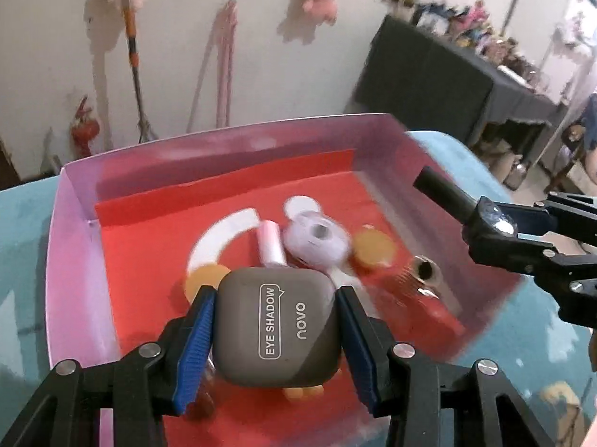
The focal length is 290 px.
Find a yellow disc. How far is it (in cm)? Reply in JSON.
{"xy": [209, 274], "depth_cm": 19.8}
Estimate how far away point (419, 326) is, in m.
0.21
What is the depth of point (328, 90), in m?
1.41
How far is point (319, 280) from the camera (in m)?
0.12
